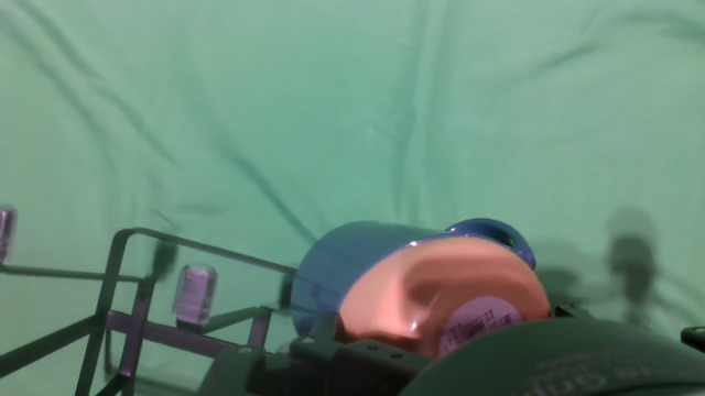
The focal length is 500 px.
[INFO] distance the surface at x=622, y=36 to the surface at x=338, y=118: 18 centimeters
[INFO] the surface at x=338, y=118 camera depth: 31 centimeters
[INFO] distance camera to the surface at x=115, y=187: 33 centimeters
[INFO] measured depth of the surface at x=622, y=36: 30 centimeters
